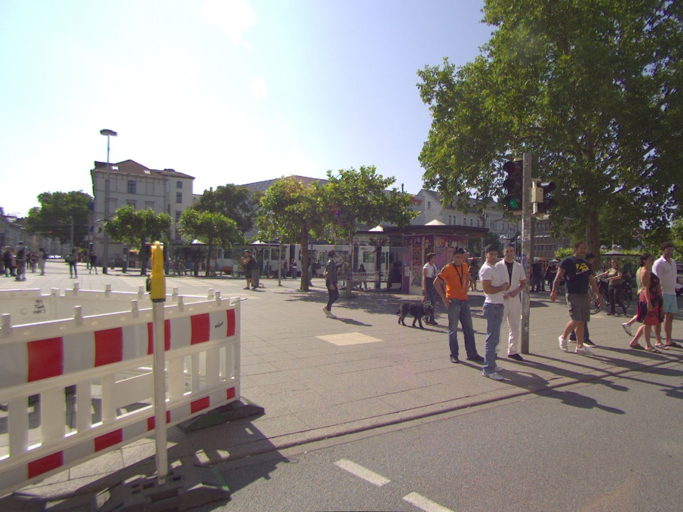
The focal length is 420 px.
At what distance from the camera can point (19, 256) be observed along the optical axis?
21060mm

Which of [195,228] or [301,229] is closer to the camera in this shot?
[301,229]

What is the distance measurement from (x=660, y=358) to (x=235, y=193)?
63184 mm

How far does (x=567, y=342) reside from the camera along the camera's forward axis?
7727 millimetres

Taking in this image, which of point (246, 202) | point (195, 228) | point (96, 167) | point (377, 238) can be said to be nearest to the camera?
point (377, 238)

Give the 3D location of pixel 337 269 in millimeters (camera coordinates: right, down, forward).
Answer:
(-179, 641, 21219)

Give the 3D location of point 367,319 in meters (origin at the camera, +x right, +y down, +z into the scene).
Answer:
(0.63, 1.49, 10.22)

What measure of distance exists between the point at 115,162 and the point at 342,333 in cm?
8621

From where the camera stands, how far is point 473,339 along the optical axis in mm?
7900

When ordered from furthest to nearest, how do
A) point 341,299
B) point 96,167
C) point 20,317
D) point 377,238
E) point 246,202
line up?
point 96,167, point 246,202, point 377,238, point 341,299, point 20,317

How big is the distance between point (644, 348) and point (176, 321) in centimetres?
781

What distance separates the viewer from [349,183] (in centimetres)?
1405

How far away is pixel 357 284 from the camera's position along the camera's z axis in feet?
68.1

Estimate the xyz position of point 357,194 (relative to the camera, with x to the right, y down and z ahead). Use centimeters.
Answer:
(55, -199, 1418)

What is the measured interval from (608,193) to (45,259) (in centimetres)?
3340

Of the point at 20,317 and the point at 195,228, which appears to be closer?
the point at 20,317

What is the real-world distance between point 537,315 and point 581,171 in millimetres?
12203

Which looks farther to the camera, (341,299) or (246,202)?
(246,202)

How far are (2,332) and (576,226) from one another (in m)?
22.9

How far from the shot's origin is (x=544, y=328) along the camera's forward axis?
9.14 meters

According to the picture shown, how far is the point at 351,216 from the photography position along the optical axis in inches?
644

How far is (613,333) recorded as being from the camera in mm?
8905

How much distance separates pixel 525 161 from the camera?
6917mm
